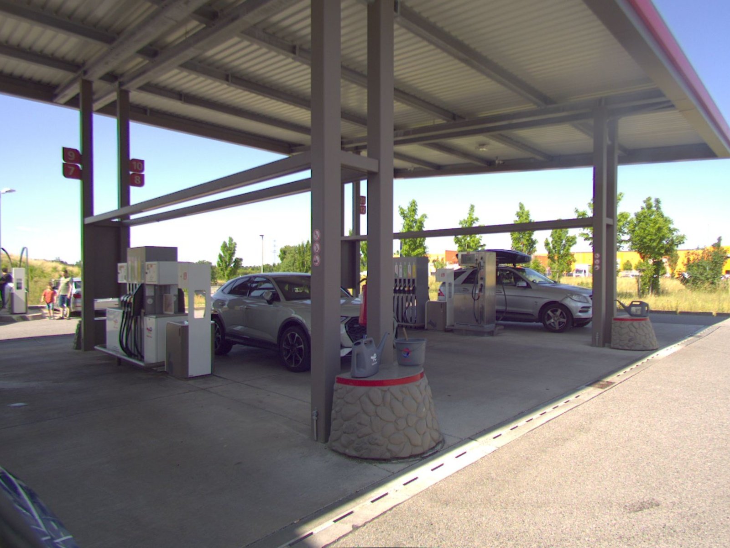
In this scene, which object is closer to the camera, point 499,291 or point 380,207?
point 380,207

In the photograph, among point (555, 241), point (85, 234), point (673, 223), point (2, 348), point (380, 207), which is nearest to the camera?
point (380, 207)

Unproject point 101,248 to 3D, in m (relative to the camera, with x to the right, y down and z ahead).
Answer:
(-5.69, -0.55, 10.15)

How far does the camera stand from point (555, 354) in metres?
8.21

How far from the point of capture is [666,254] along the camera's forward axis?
27433mm

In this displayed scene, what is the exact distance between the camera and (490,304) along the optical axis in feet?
36.4

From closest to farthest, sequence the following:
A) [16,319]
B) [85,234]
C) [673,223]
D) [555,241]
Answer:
[85,234] < [16,319] < [673,223] < [555,241]

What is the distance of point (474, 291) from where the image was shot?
12937 millimetres

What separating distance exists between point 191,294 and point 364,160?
3.70m

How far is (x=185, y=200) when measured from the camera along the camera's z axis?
6256mm

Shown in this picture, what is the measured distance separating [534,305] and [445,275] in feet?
7.98

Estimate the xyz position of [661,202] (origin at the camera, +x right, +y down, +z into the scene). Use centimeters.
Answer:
(1837, -429, 2730)

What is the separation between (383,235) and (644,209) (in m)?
25.2

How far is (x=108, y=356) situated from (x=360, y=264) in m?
8.06

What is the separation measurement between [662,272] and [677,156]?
1753 cm

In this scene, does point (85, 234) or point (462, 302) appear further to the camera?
point (462, 302)

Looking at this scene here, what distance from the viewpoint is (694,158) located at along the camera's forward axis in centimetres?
1224

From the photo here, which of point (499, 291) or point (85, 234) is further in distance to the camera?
point (499, 291)

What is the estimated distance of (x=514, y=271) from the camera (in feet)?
40.3

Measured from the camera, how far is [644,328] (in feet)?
27.5

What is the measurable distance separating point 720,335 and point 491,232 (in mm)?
5861

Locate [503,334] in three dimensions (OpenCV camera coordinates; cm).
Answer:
(351, 149, 1136)

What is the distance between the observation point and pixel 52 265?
2455 inches
